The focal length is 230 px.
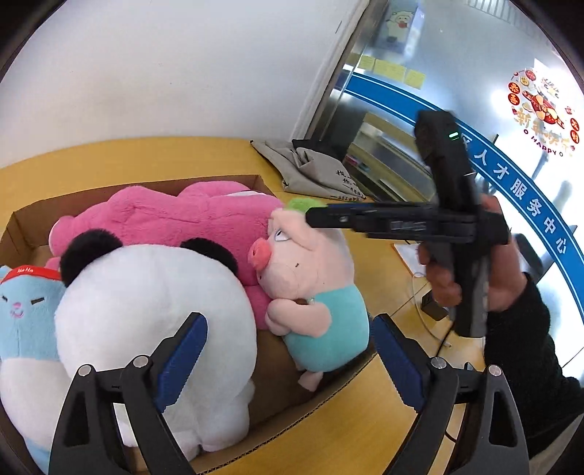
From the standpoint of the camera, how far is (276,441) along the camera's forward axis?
184mm

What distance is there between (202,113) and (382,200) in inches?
28.94

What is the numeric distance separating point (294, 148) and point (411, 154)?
1.438 ft

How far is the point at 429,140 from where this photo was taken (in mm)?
119

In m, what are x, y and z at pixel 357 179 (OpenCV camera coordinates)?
(0.289, -0.307, 0.882)

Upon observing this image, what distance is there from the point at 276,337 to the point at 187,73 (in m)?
0.770

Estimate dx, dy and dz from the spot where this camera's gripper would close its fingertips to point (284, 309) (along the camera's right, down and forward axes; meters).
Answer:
(-0.003, 0.011, 0.050)

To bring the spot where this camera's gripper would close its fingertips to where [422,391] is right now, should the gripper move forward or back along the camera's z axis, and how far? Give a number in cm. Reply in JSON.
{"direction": "back", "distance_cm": 7.2}

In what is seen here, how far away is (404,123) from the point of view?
65.6 centimetres

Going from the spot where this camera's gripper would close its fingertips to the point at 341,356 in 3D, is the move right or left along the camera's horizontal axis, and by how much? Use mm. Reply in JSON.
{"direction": "right", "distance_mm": 48}

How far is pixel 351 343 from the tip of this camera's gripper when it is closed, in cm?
9.0

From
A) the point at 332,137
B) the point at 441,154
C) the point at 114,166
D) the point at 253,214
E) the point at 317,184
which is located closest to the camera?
the point at 441,154

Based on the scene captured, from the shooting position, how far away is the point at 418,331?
15.18 inches

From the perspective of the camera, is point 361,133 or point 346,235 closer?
point 346,235

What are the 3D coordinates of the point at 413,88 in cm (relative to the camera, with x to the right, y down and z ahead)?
(46.1, -60.2, 57.4)

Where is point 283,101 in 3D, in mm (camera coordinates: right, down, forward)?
(-20, -603, 760)

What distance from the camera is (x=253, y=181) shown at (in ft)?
1.221

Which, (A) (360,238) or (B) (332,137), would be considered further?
(B) (332,137)

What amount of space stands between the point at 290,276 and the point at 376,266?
36.7 cm

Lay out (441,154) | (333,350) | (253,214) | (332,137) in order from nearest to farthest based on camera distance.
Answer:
(441,154)
(333,350)
(253,214)
(332,137)

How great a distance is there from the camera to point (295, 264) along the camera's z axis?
0.186 metres

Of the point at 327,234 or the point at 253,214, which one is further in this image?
the point at 253,214

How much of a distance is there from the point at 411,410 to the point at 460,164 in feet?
1.136

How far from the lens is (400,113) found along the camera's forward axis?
653 mm

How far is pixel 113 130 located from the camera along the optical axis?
1.584ft

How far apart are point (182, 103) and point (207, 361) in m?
0.774

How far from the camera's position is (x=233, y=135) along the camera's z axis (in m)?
0.768
